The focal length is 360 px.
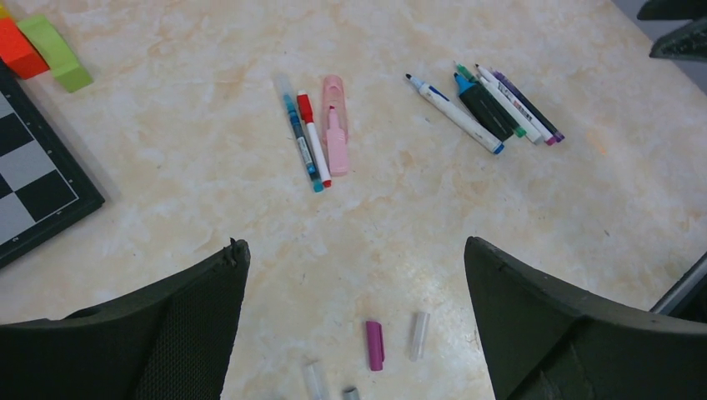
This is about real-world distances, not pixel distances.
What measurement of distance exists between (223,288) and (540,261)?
35.1 centimetres

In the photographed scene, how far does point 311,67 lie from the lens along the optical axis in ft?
1.353

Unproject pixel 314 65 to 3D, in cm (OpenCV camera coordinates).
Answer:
(-5.2, -15.5, 41.4)

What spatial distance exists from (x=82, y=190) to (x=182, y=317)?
301mm

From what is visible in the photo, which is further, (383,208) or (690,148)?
(690,148)

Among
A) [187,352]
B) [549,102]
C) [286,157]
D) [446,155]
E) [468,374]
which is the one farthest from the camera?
[549,102]

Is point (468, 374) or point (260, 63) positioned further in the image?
point (260, 63)

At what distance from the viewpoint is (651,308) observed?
37.9cm

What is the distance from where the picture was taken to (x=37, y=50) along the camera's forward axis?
0.355 m

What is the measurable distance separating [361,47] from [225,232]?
0.266 metres

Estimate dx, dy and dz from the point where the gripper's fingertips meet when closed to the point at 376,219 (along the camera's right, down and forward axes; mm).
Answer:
(17, 0, 215)

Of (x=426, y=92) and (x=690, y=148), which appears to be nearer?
(x=426, y=92)

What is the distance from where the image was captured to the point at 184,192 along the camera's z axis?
0.345 m

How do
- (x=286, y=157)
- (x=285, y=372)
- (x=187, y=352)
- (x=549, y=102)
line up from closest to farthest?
(x=187, y=352)
(x=285, y=372)
(x=286, y=157)
(x=549, y=102)

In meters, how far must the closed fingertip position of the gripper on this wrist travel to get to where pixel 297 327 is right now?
0.204

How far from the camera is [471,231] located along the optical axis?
1.232 feet

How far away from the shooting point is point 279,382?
11.99 inches

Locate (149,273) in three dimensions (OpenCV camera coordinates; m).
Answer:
(-0.186, 0.065, 0.317)

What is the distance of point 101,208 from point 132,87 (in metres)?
0.132

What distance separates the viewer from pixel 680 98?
0.483m

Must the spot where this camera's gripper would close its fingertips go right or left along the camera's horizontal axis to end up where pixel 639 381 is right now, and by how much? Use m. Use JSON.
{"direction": "right", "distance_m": 0.047}

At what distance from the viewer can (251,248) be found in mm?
337

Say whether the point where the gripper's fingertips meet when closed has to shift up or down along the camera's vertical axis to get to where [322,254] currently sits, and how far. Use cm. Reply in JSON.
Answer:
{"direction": "down", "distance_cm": 3.3}

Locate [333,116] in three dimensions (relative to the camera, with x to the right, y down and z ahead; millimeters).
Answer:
(-28, -89, 385)

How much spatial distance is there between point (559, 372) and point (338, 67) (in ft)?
1.297

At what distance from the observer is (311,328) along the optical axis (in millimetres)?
322

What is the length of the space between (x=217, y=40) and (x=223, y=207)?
20.0 centimetres
